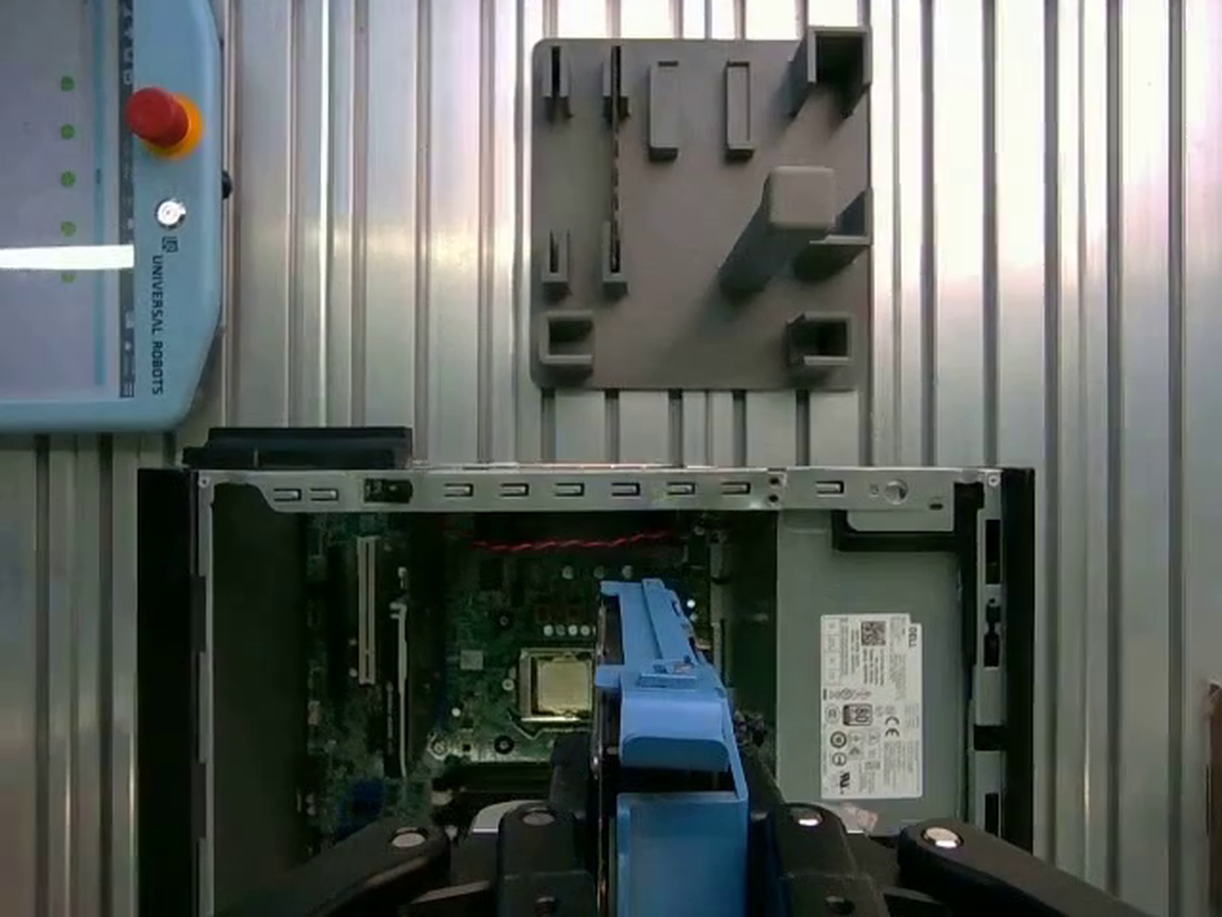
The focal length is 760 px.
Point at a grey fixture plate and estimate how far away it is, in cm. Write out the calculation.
Position in the image: (697, 211)
Edges: (702, 41), (702, 388)
Apparent size = 388 - 41 = 347 px
Actual size ≈ 21.4 cm
Depth = focal length · actual size / apparent size = 760 · 21.4 / 347 = 46.9 cm
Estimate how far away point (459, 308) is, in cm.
46.8
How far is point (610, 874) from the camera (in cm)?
12.6
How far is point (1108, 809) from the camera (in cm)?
47.4
